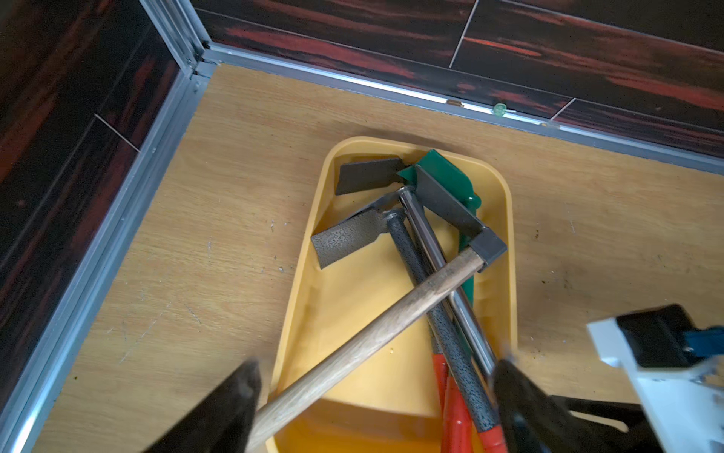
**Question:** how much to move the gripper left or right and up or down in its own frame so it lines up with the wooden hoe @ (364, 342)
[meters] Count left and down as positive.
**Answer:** 0.005, 0.098

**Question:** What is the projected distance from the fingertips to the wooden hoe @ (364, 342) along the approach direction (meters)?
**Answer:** 0.096

